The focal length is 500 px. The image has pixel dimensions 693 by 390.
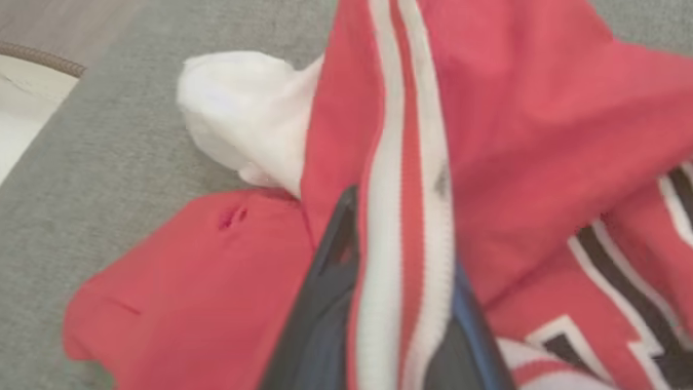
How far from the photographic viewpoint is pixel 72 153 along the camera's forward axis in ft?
0.626

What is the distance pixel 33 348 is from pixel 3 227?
50 millimetres

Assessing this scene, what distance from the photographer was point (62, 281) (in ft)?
0.550

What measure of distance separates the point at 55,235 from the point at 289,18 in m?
0.115

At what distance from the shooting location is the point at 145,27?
0.706ft

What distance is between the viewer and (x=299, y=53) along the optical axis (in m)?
0.189

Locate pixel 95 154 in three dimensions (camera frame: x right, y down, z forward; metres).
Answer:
(-0.091, -0.015, 0.188)

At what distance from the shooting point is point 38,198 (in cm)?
18.5

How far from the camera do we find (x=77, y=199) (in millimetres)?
181

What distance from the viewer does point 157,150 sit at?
0.599ft

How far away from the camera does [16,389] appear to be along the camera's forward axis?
6.09 inches

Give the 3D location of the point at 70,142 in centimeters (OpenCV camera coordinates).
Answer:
(-10.4, -2.0, 19.4)

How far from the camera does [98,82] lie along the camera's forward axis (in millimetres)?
206

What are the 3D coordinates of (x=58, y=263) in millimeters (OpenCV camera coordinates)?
(-94, 22, 171)
